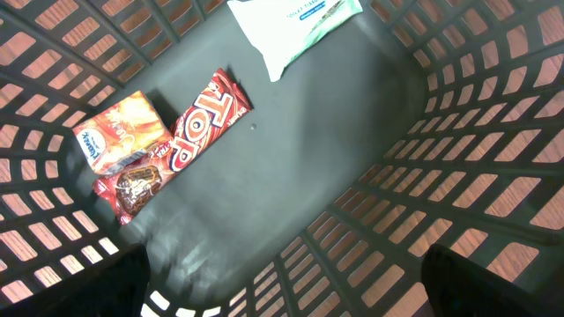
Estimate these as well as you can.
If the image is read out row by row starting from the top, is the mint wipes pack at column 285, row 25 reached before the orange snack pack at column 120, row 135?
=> yes
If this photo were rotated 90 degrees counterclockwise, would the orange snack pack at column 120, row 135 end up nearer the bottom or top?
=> bottom
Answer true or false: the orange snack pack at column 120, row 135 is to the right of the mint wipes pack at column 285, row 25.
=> false
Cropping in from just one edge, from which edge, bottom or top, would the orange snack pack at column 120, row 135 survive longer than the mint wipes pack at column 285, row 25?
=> top
